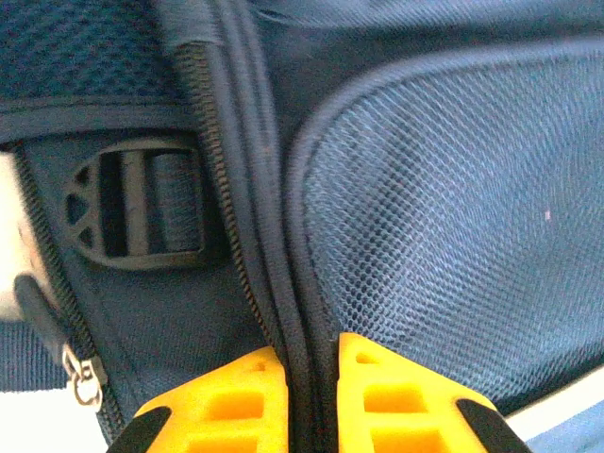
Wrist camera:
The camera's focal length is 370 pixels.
<question>What is the distance between the point at (403, 122) and the point at (270, 199), measured point to point? I need it in centimeters. Tell me briefly.</question>
<answer>Around 4.5 cm, point to point.</answer>
<question>What's the depth to the point at (411, 156)? I need it in centimeters. Answer in a sentence.</question>
<answer>I'd say 10.3 cm.</answer>
<question>i need the depth for the point at (52, 432)
I need it in centimeters. Answer in a sentence.</question>
<answer>The depth is 12.0 cm.</answer>
<question>Between the point at (52, 432) and the point at (78, 54), what's the distance? I need it in centimeters. Tell me briefly.</question>
<answer>Around 11.8 cm, point to point.</answer>
<question>What's the depth to the point at (270, 199)? I need it in centimeters. Tell me briefly.</question>
<answer>Around 8.5 cm.</answer>
<question>How far from the camera would you say the point at (403, 122) is? I need it in centimeters. Answer in a sentence.</question>
<answer>It's about 10.1 cm away.</answer>
<question>I'd like the distance from the camera to the point at (397, 283). I need it in centimeters. Tell me briefly.</question>
<answer>Depth: 10.3 cm.</answer>
<question>distance from camera to the point at (78, 54)? I need it in centimeters. Answer in a sentence.</question>
<answer>I'd estimate 9.3 cm.</answer>
